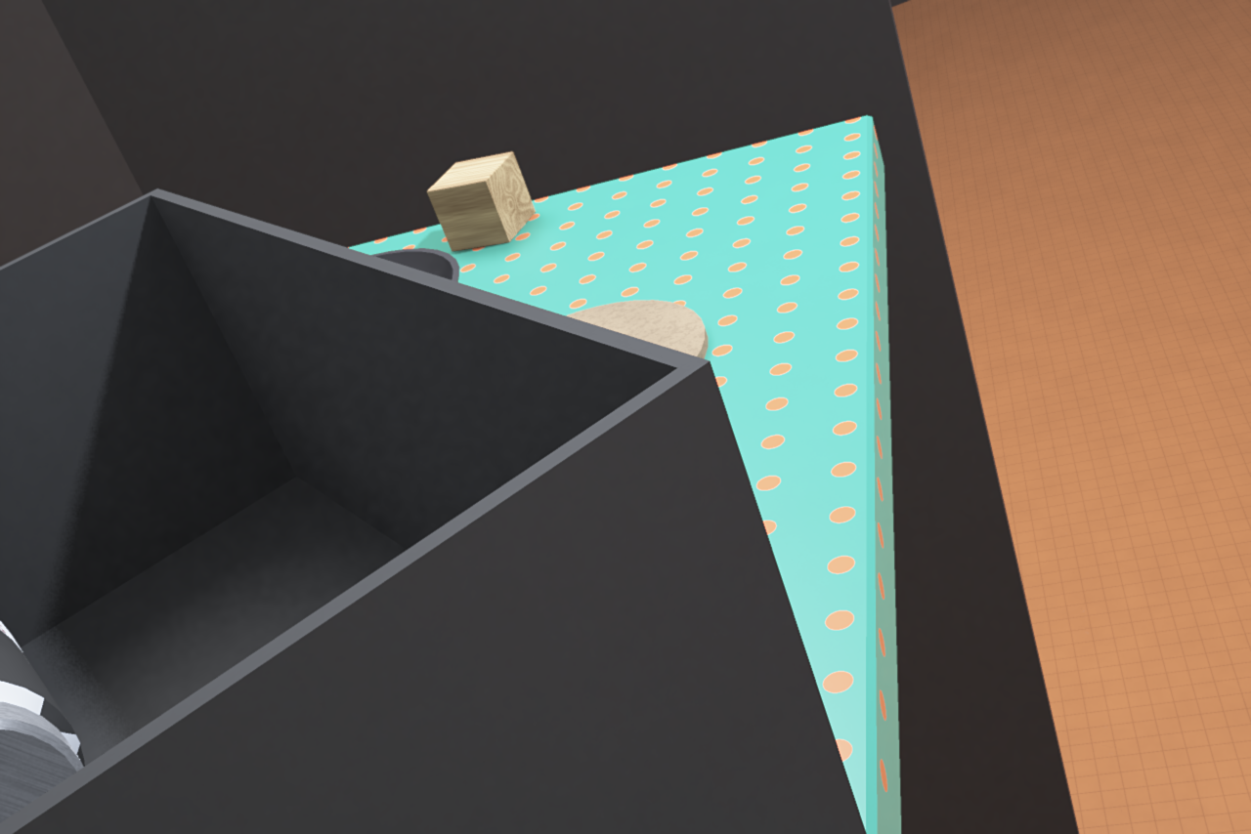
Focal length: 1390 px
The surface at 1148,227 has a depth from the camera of 242.3 centimetres.
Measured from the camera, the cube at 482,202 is 66.4 centimetres away.
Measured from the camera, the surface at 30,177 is 380.9 centimetres away.
